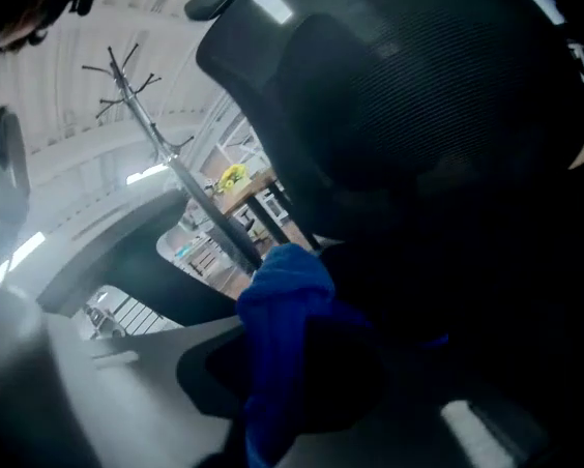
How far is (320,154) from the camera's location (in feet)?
0.576

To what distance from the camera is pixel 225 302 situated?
0.587 ft

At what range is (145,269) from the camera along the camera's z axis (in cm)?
12.7

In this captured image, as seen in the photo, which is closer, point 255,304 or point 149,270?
point 255,304

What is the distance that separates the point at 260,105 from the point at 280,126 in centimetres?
4.2

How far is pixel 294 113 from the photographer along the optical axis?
152 millimetres

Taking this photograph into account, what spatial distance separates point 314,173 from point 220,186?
686 millimetres

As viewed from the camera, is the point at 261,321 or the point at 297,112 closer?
the point at 261,321

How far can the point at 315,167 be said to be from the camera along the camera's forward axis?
0.626ft

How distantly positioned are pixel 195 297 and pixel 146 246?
0.262 ft

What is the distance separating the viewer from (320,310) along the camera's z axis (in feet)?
0.297

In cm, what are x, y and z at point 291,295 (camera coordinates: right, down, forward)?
(0.0, 3.5, 8.5)

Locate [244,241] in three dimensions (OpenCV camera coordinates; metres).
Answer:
(-0.167, 0.028, 0.540)

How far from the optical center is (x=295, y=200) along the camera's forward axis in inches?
9.78

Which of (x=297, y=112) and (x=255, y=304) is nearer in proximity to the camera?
(x=255, y=304)

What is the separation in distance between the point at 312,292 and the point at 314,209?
0.170m

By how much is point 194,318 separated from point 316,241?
125.1 cm

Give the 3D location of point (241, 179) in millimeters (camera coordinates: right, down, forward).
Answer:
(-251, -275, 743)

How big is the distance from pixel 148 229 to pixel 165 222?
0.021 meters

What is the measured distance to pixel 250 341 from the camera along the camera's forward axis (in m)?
0.075

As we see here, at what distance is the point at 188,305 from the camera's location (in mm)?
149
